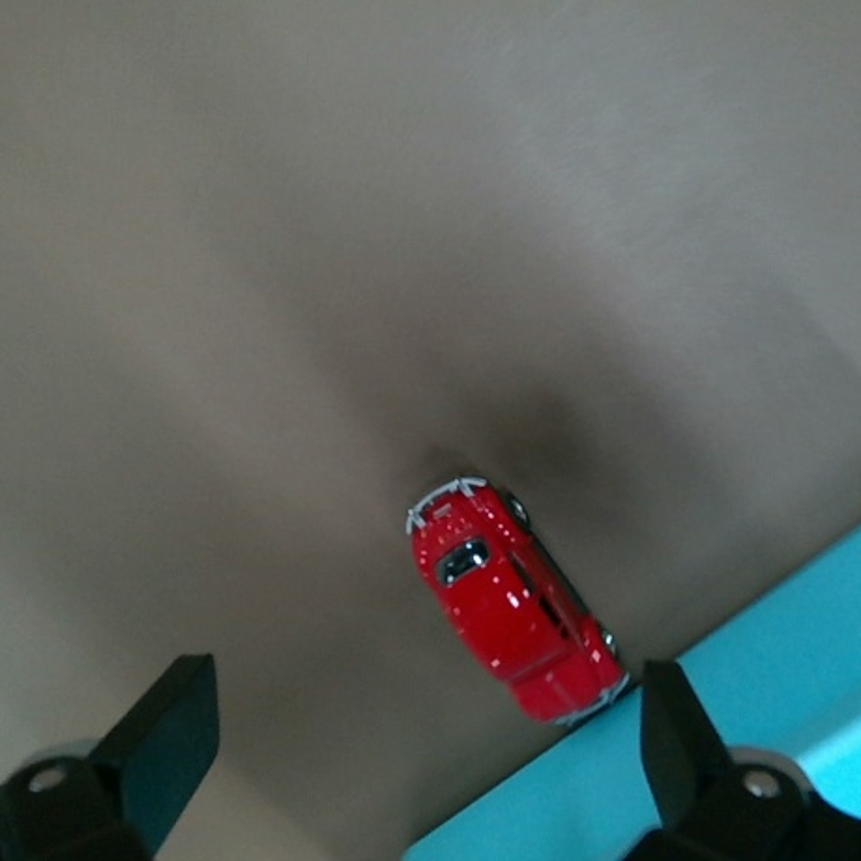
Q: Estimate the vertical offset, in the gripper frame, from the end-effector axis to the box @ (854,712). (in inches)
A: About 1.2 in down.
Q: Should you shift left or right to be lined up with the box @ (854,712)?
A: Right, that's it.
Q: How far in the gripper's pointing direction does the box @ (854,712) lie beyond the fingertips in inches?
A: About 1.5 in along the axis.
